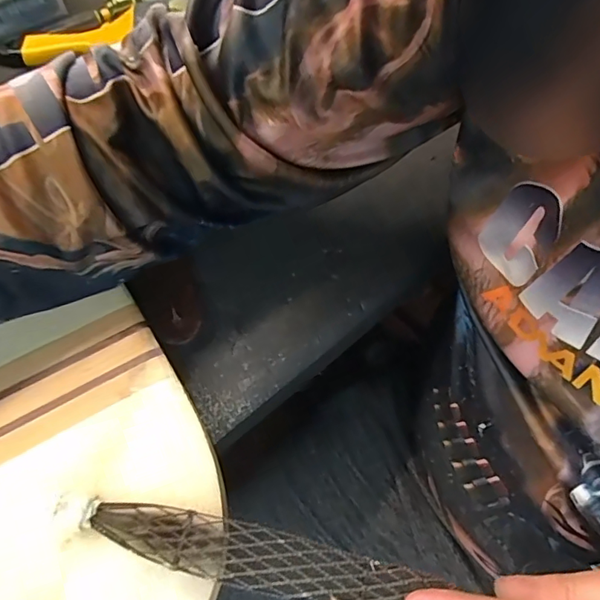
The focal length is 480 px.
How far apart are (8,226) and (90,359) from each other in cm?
8.4

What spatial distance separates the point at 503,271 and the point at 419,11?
13.0 cm

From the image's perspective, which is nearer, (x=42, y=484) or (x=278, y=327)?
(x=42, y=484)

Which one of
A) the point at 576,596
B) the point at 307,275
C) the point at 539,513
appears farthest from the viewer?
the point at 307,275

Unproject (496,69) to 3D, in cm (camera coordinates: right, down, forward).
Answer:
(8.3, -9.5, 20.5)

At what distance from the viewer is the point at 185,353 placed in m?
0.320

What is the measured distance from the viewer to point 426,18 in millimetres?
200

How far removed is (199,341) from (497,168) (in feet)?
0.684

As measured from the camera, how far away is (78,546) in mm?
232

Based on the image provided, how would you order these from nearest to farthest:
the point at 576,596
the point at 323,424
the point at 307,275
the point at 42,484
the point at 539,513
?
the point at 576,596
the point at 42,484
the point at 539,513
the point at 307,275
the point at 323,424

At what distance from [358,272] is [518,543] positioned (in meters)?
0.221

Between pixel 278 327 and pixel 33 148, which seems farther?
pixel 278 327

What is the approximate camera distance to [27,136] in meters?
0.239

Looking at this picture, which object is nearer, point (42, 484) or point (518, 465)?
point (42, 484)

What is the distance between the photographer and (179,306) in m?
0.331

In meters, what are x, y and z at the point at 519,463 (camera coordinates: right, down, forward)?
(0.142, 0.106, 0.295)

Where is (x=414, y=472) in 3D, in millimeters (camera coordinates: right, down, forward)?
(103, 156, 414)

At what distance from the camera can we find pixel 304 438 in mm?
462

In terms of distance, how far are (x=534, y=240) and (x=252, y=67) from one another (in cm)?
15.7

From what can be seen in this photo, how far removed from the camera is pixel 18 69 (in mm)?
484

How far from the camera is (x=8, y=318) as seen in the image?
0.921ft

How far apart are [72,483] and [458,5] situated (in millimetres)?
281

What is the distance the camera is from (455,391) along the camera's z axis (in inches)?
13.88
